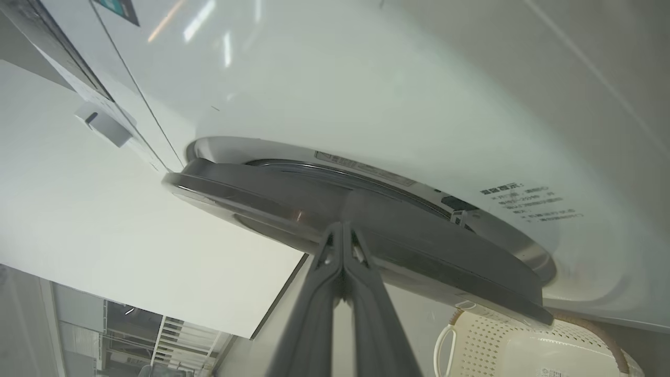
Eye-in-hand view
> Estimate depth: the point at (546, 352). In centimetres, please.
approx. 45.8 cm
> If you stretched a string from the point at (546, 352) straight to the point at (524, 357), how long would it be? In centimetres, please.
approx. 4.3 cm
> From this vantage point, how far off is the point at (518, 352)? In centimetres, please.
approx. 46.1 cm
